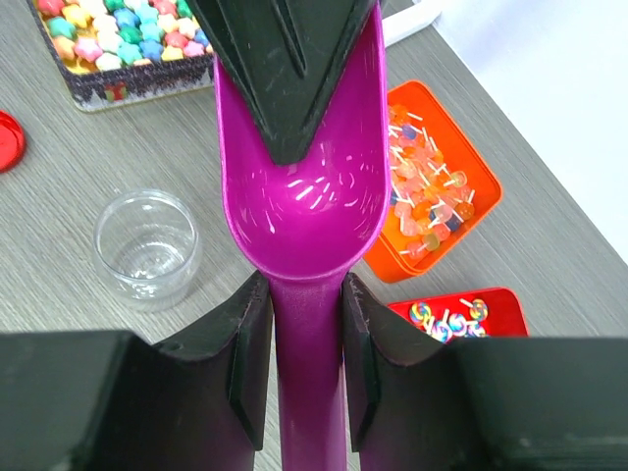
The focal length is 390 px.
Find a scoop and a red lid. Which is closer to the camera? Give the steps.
Scoop: pixel (304, 220), depth ≈ 15.3 cm
Red lid: pixel (12, 132), depth ≈ 34.3 cm
Comparison: 15.3 < 34.3
Closer to the camera: scoop
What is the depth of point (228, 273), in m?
0.379
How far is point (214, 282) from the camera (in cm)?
37.2
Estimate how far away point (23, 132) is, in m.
0.348
